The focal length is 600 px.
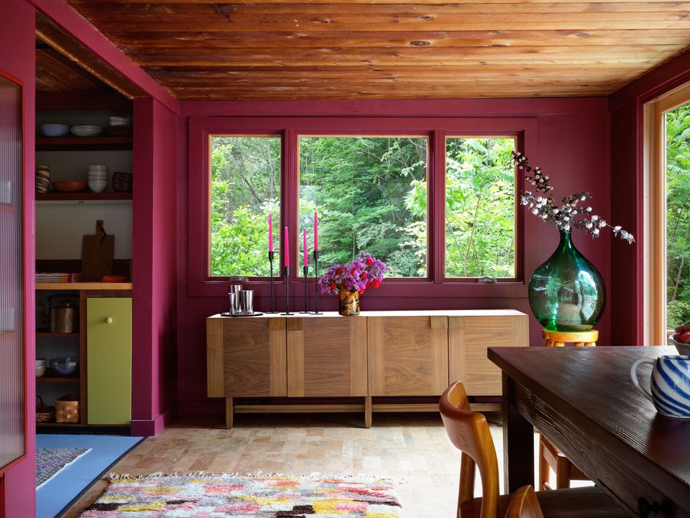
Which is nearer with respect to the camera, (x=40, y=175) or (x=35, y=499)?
(x=35, y=499)

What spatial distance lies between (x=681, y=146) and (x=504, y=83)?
1.19 meters

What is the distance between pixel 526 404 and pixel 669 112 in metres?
2.98

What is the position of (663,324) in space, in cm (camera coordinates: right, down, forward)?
(209, 43, 392)

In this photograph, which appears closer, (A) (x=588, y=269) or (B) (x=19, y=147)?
(B) (x=19, y=147)

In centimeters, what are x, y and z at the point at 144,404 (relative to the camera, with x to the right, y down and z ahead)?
(-134, 98, 405)

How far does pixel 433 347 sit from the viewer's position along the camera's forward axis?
4106 millimetres

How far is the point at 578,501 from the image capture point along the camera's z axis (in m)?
1.55

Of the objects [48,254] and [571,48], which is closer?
[571,48]

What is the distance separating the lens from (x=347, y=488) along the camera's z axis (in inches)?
118

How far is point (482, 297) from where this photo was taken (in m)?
4.55

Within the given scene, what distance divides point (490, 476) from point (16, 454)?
1.88 m

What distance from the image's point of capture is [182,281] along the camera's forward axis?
459 cm

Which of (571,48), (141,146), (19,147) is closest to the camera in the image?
(19,147)

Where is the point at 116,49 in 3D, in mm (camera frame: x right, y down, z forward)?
(-1288, -1179, 3401)

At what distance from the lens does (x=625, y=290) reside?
14.1ft

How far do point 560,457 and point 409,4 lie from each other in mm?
2076

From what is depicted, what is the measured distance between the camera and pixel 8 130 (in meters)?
2.26

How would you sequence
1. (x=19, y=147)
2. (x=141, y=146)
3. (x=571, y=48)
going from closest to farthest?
(x=19, y=147) → (x=571, y=48) → (x=141, y=146)

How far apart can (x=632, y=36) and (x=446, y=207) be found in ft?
5.90

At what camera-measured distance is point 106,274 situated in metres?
4.48

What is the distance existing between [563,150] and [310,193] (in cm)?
196

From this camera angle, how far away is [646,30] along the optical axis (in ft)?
10.4
